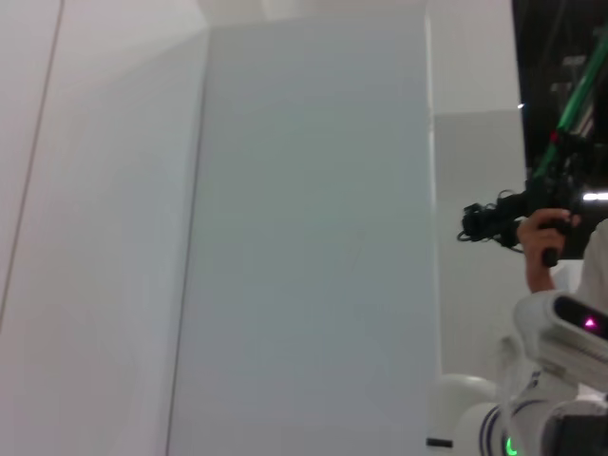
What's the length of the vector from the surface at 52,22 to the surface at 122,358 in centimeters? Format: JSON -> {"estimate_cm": 37.6}
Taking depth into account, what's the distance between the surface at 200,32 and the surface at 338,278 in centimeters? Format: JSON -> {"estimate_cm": 46.1}
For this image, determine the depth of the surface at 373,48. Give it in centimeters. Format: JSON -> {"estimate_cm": 90.4}
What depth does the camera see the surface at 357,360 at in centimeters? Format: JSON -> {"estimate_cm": 77.7}
